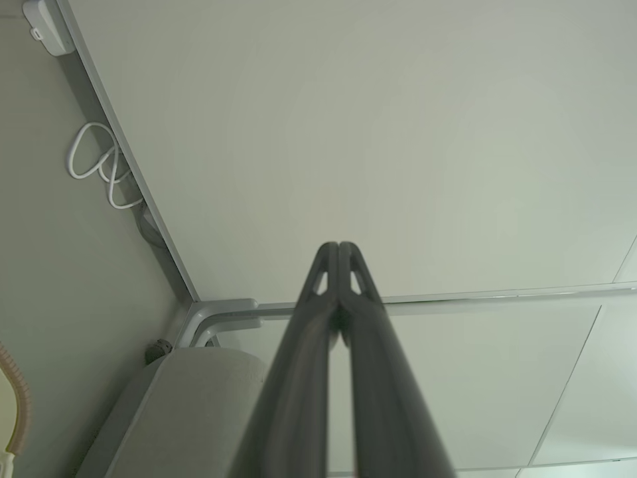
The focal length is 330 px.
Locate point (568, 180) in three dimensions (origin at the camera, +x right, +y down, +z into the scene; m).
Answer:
(0.558, -0.129, 0.663)

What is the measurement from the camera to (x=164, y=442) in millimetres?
566

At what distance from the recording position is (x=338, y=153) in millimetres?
682

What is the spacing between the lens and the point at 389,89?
0.60m

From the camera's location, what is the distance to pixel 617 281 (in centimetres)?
81.2

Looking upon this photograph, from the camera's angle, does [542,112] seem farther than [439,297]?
No

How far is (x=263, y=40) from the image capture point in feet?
1.88

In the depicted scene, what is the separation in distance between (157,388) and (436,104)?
77.6 cm

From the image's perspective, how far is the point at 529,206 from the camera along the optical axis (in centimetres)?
70.8

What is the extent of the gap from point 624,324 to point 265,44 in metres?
1.21

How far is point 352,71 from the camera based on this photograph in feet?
1.93

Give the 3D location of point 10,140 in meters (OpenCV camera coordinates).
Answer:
(-0.499, -0.160, 0.543)

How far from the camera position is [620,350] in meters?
0.93

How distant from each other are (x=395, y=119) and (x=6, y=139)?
0.67m

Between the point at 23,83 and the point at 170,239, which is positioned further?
the point at 170,239

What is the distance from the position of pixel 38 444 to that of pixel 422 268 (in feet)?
2.74

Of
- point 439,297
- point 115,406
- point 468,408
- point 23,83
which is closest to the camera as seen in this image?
point 23,83

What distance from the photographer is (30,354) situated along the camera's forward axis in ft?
1.82

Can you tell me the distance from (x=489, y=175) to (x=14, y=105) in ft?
2.93

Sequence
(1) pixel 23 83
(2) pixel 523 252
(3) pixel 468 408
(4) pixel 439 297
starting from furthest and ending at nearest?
(3) pixel 468 408
(4) pixel 439 297
(2) pixel 523 252
(1) pixel 23 83

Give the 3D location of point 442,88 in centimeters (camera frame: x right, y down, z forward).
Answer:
(23.6, -28.7, 58.9)

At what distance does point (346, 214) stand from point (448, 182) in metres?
0.24
